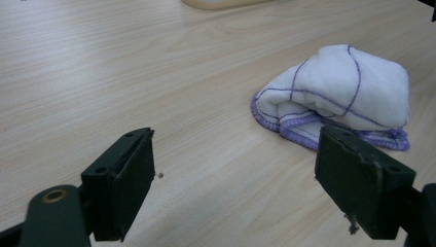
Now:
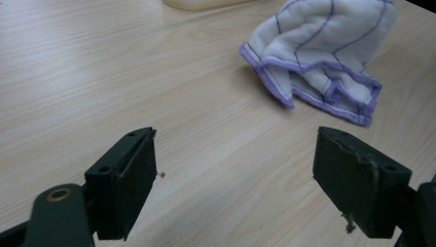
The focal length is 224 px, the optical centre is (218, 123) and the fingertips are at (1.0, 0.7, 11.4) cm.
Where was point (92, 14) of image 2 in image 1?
[111, 12]
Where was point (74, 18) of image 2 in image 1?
[96, 14]
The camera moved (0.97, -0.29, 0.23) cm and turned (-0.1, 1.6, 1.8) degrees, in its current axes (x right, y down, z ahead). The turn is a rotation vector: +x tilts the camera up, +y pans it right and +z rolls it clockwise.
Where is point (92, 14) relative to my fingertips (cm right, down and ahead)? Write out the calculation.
Same point in image 1: (111, 12)
Lens distortion: small
Corrected for the turn = (111, 12) rotated by (0.1, -1.6, -1.8) degrees = (100, 14)
Parallax in x = 100 - 92 = 8 px, too small to triangulate
Estimated depth ≈ 24.8 cm
Right of the camera ≈ -14.1 cm
Down from the camera ≈ -12.2 cm
From the fingertips = (right, down, depth) - fingertips = (-14.1, -12.2, 24.8) - (1.0, 0.7, 11.4) = (-15.1, -12.9, 13.4) cm
Between the fingers? no
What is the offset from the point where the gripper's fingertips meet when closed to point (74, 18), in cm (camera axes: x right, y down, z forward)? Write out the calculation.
Same point in image 1: (96, 14)
Lens distortion: small
Corrected for the turn = (96, 14) rotated by (0.1, -1.6, -1.8) degrees = (84, 16)
Parallax in x = 84 - 74 = 10 px
Pixels from centre = 84 - 218 = -134 px
Depth = (focal length * move right - pixels from centre * move ahead) / parallax = (224 * 0.97 - (-134) * 0.23) / 10 = (217.28 - (-30.82)) / 10 = 248.1 / 10 = 24.8 cm
Right of the camera ≈ -16.1 cm
Down from the camera ≈ -11.8 cm
From the fingertips = (right, down, depth) - fingertips = (-16.1, -11.8, 24.8) - (1.0, 0.7, 11.4) = (-17.1, -12.5, 13.4) cm
Between the fingers? no
